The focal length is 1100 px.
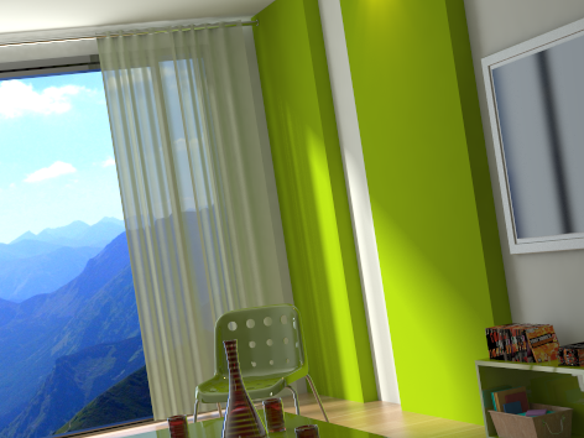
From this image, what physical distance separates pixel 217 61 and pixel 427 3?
7.43ft

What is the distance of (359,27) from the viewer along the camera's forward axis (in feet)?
20.4

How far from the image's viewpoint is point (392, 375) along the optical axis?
663cm

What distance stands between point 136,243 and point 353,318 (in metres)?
1.50

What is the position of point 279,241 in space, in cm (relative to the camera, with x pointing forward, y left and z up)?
(764, 9, -16)

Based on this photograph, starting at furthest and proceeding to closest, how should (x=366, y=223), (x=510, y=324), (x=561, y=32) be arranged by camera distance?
(x=366, y=223) > (x=510, y=324) > (x=561, y=32)

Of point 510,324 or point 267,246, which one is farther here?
point 267,246

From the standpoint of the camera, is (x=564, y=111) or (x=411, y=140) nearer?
(x=564, y=111)

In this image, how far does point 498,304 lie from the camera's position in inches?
211

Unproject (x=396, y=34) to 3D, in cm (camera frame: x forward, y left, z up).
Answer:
(584, -54, 97)

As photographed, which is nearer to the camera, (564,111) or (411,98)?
(564,111)

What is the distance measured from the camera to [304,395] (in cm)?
751

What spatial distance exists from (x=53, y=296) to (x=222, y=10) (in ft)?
21.9

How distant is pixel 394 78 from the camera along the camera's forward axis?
19.5 ft

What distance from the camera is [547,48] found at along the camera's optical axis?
482 cm

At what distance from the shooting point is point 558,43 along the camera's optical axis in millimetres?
4756

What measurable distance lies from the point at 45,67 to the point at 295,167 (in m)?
1.77

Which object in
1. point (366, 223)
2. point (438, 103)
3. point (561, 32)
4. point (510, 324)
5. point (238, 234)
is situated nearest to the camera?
point (561, 32)

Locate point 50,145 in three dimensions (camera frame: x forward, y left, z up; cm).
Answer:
(1313, 293, 89)

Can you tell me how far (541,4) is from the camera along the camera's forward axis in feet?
16.0

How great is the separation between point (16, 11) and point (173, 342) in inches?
92.3

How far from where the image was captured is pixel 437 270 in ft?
18.9

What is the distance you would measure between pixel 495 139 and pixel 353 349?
207 cm
